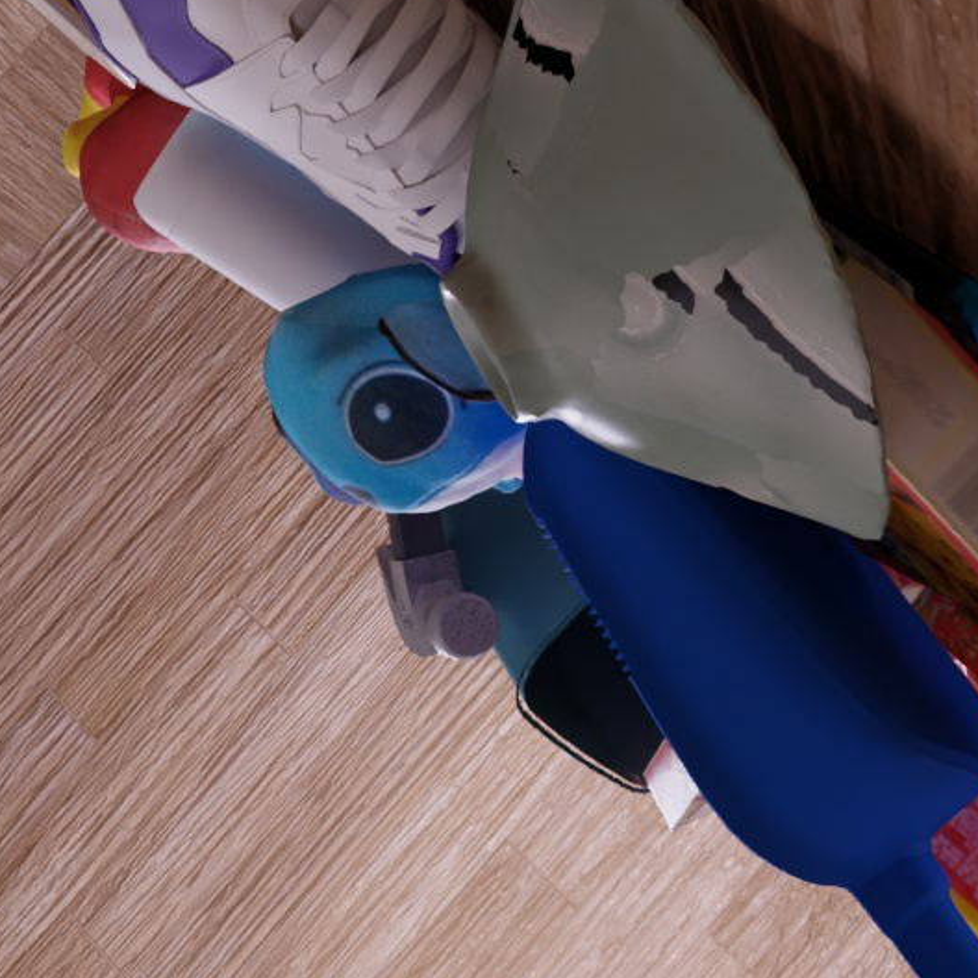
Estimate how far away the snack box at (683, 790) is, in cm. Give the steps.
Endpoints: (654, 803), (899, 571)
Real size ≈ 17.4 cm
Apparent size = √((899 - 654)² + (803 - 571)²) = 337 px
Focal length ≈ 1700 px
Distance from the camera = focal length × real size / apparent size = 1700 × 17.4 / 337 = 87.8 cm
